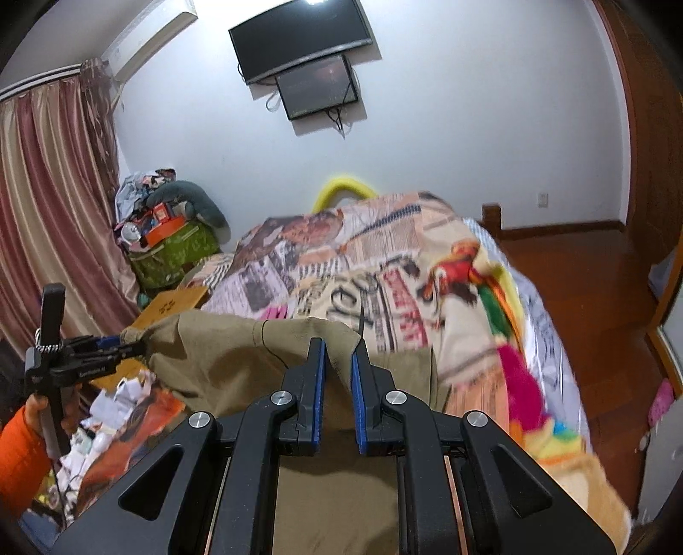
So is the point at (194, 285) further from the camera than 44 cm, would you say? Format: JSON -> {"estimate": true}
Depth-wise, how much farther is the point at (194, 274) than the point at (278, 224)? In centimeters, please. Format: JSON -> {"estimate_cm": 23.8}
How far from the camera would you say the point at (171, 282) is? In centimeters, please. Format: JSON -> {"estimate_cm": 156.6}
Of the two, the point at (463, 124) and the point at (453, 360), which is closest to the camera? Format: JSON -> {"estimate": "point at (453, 360)"}
what depth is the point at (467, 435) at
In centimeters, please. Format: JSON -> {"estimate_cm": 6.1}
